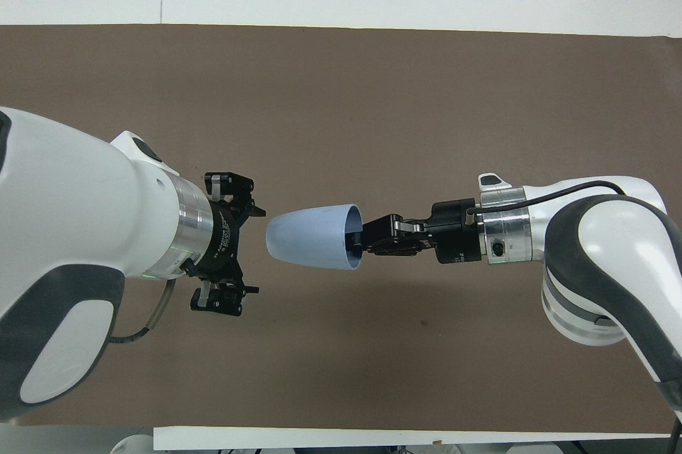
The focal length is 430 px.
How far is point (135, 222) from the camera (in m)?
0.265
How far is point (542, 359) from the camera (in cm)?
83.3
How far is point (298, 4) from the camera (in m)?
0.891
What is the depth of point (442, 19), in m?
0.889
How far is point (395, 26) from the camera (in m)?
0.886
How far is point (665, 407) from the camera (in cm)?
81.8
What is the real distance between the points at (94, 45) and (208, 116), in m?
0.281
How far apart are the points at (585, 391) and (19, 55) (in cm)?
131.5
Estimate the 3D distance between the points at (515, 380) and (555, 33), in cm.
70.5
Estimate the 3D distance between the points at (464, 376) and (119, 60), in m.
0.934
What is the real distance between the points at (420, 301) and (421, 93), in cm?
42.0
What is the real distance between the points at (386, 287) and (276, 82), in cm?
47.1
